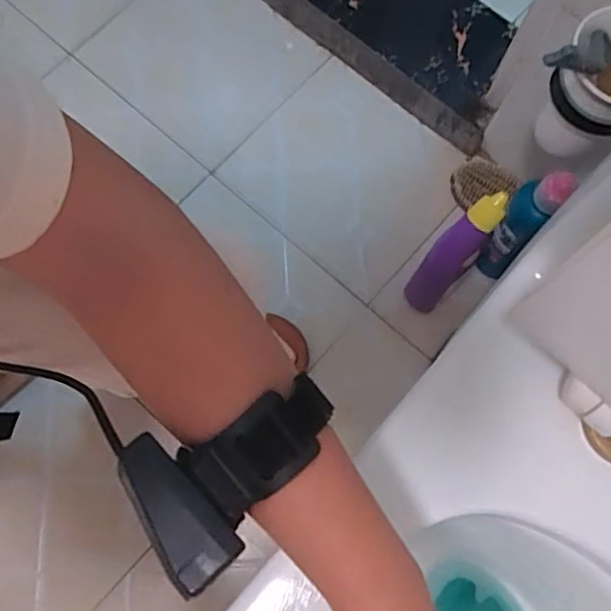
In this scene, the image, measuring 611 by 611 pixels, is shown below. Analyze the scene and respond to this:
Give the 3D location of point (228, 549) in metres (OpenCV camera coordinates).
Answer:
(-0.033, 0.105, 0.259)

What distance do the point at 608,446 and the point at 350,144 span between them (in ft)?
1.949

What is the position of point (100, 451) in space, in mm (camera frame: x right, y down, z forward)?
(-251, 179, 733)

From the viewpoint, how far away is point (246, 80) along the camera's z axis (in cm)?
89.1

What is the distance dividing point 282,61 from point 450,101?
0.830ft

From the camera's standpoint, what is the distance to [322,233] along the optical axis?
90.7 centimetres

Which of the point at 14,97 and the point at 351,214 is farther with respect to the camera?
the point at 351,214

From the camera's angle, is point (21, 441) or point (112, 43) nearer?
point (21, 441)

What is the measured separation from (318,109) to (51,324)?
630 mm

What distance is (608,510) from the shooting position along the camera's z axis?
37.5 centimetres

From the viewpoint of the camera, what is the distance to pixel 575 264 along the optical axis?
0.885 feet

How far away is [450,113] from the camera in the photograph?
848mm

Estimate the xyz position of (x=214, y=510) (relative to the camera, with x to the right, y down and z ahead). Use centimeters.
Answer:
(-4.0, 9.1, 26.7)

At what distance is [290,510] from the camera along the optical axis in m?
0.269

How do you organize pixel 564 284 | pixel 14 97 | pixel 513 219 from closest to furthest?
pixel 14 97 < pixel 564 284 < pixel 513 219

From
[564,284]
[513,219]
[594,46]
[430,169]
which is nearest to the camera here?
[564,284]

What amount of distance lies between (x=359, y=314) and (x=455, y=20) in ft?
1.456

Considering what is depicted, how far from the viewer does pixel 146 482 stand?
27.4cm

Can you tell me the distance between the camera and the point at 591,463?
1.264ft

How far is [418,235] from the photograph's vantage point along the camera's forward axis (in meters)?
0.860

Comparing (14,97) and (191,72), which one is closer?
(14,97)

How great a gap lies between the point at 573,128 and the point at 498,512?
391 millimetres

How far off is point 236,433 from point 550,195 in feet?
1.658
